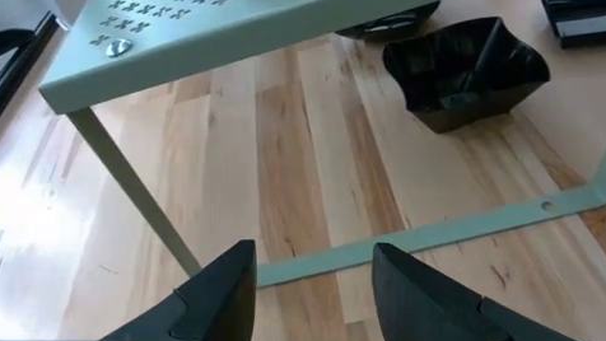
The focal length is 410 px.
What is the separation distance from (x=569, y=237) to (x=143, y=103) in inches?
14.94

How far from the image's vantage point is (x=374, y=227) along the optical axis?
0.253 meters

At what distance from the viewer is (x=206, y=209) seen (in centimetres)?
29.7

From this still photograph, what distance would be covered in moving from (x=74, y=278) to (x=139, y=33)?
0.691ft

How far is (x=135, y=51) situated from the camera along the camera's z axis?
0.452 feet

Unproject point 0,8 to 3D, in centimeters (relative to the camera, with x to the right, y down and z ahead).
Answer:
(-291.4, -156.5, 388.4)

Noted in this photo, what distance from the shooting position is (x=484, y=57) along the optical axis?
0.309 meters

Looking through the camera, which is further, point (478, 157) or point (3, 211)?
point (3, 211)

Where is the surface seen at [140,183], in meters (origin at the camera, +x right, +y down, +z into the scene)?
(-0.076, 0.006, 0.188)

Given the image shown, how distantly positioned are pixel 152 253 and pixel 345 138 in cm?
16.3

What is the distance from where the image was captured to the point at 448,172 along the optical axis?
0.883ft

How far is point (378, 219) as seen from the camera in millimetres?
257

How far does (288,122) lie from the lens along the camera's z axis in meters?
0.342

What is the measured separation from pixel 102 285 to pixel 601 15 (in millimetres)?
418

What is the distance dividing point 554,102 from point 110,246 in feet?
1.082

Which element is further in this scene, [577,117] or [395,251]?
[577,117]

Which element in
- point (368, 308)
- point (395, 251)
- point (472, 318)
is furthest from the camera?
point (368, 308)

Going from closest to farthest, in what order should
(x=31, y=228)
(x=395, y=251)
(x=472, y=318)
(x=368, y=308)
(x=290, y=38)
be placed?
(x=472, y=318) < (x=395, y=251) < (x=290, y=38) < (x=368, y=308) < (x=31, y=228)

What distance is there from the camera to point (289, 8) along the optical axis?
0.132 metres

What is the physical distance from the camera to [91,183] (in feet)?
1.152

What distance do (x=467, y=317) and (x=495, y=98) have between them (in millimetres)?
236

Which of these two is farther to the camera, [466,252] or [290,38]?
[466,252]

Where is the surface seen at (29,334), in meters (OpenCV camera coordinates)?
(-0.181, 0.108, 0.258)
